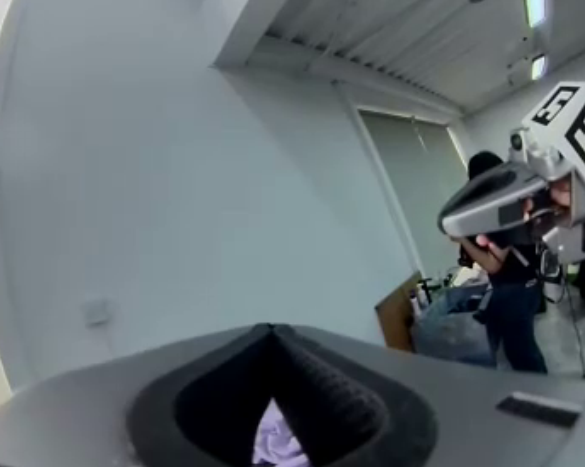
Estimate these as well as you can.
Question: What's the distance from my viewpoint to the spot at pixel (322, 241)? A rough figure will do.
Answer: Roughly 138 centimeters from the viewpoint.

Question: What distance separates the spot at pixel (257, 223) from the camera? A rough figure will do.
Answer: Looks like 116 centimeters.

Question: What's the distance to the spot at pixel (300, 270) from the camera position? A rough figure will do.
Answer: 125 centimeters.

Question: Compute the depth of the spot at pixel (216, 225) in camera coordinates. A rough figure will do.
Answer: That's 104 centimeters.

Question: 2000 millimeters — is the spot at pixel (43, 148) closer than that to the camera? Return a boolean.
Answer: true

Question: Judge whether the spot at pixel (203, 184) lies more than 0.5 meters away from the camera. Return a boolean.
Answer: true

